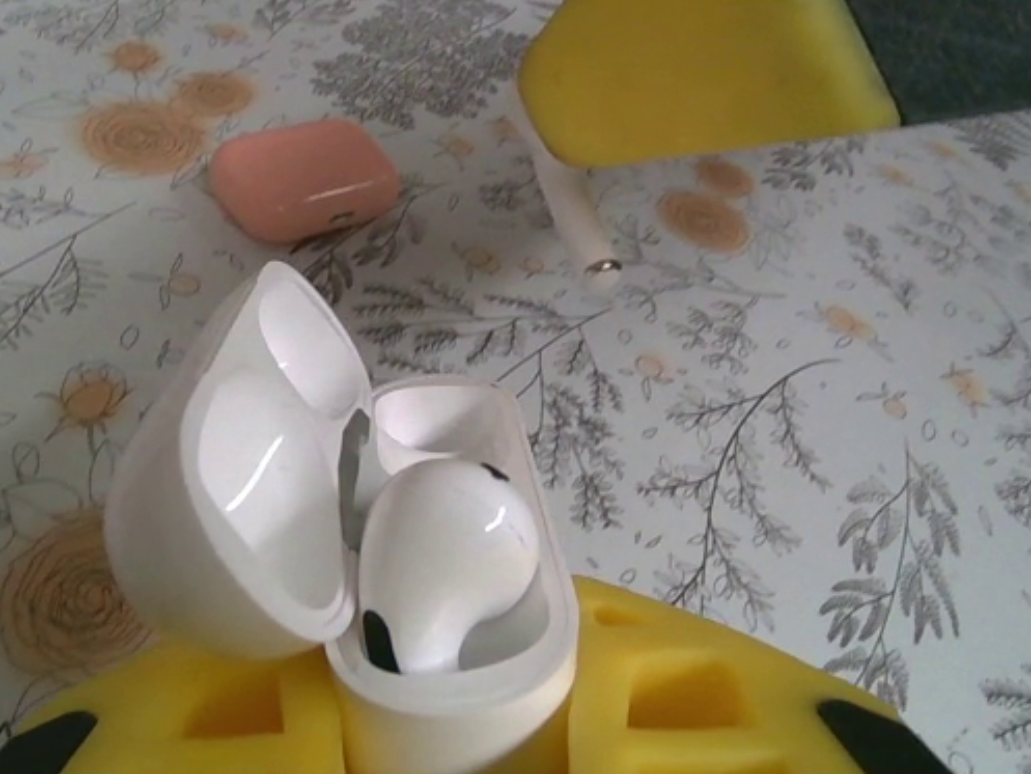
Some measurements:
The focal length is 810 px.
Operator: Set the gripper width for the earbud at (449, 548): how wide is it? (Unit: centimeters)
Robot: 1.4 centimeters
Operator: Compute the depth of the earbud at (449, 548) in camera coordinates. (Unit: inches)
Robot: 2.5 inches
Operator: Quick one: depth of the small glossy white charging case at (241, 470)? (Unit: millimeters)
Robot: 64 millimeters
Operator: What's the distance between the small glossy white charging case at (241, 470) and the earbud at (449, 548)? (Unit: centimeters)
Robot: 1.8 centimeters
